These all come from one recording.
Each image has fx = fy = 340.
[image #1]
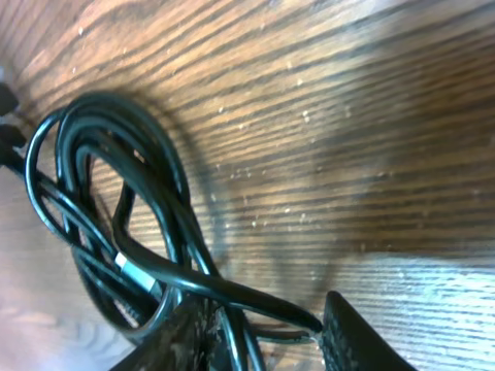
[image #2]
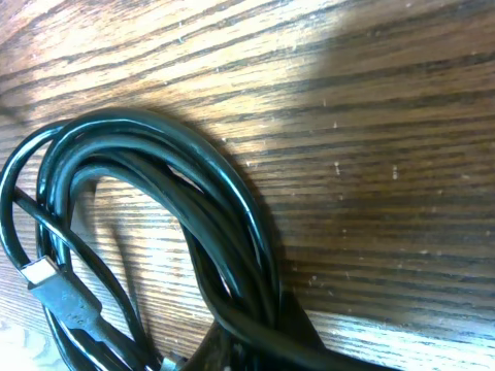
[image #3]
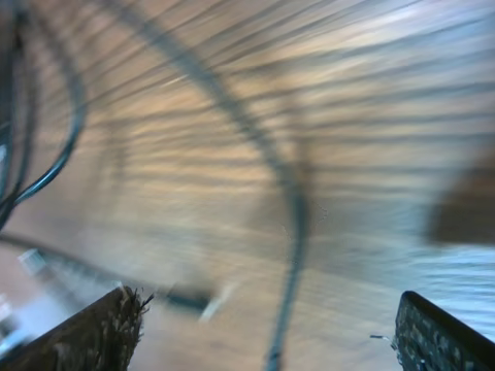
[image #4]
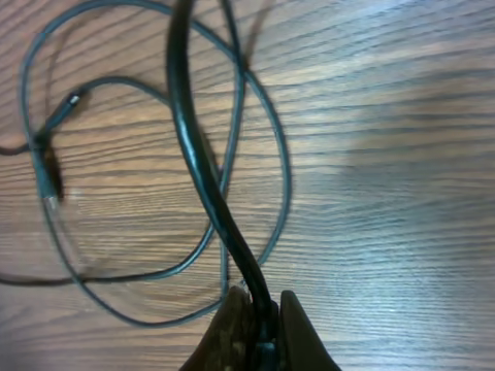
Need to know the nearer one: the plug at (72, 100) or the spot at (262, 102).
Looks like the spot at (262, 102).
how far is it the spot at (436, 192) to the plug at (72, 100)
The distance is about 0.222 metres.
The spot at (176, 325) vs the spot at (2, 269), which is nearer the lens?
The spot at (176, 325).
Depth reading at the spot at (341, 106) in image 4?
Close to 0.159 metres.
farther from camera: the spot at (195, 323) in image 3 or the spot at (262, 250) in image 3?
The spot at (195, 323) in image 3 is the farther one.
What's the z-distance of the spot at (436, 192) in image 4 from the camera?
I'd say 0.154 metres.
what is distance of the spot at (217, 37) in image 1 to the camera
0.105 metres.
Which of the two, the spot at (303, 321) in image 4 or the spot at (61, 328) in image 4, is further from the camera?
The spot at (61, 328) in image 4, by depth.
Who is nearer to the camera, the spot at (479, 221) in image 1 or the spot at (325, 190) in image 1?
The closer one is the spot at (479, 221) in image 1.
